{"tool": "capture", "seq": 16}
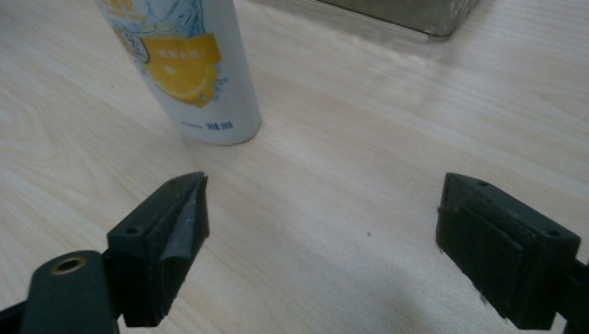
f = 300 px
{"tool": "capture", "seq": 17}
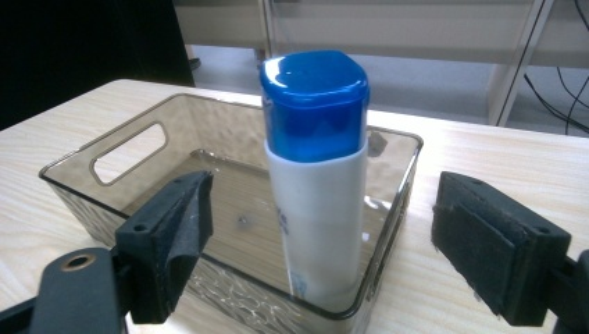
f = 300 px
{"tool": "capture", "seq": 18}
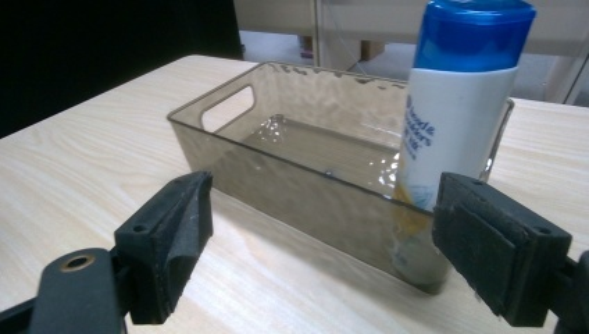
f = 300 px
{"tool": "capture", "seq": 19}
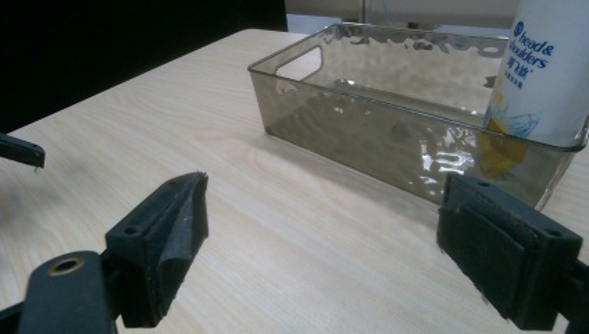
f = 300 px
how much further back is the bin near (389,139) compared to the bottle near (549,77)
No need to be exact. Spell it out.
eight centimetres

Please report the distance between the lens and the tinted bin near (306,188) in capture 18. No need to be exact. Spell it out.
twenty-one centimetres

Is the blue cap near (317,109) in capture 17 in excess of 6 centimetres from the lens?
yes

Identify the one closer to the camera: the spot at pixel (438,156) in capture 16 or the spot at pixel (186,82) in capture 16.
the spot at pixel (186,82) in capture 16

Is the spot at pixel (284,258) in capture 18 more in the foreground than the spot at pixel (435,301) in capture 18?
no

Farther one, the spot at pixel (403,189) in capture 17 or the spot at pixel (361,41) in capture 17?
the spot at pixel (361,41) in capture 17

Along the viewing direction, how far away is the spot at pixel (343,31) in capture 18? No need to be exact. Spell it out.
one hundred sixty-one centimetres

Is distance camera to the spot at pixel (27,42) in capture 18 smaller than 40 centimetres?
no

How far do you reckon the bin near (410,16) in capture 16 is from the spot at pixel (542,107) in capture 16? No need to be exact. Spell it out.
ten centimetres

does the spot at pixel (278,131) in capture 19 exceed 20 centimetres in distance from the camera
yes

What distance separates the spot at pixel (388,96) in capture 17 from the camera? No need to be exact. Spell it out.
one hundred eighty-eight centimetres

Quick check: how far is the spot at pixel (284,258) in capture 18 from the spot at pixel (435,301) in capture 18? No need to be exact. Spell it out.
eleven centimetres

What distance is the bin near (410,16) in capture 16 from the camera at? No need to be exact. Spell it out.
twenty-one centimetres

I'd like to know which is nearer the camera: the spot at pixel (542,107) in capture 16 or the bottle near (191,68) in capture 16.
the bottle near (191,68) in capture 16

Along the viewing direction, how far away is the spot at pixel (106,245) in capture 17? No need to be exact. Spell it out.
twenty-seven centimetres

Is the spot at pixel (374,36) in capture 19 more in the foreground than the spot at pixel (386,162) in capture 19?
no

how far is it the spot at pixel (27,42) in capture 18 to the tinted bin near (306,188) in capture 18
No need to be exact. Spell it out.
ninety-seven centimetres

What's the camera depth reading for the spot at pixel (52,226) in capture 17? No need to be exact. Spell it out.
thirty centimetres

